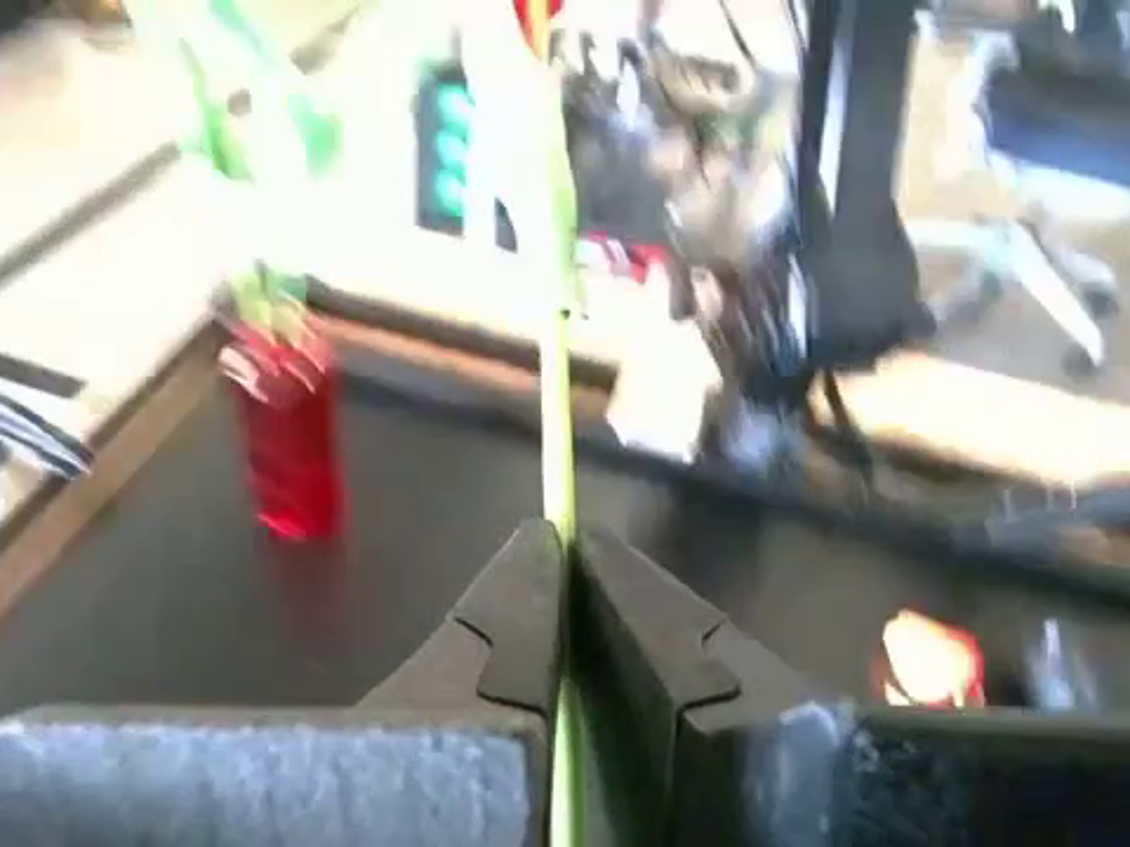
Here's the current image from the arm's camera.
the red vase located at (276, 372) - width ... 4.6 cm
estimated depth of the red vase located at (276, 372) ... 35.2 cm
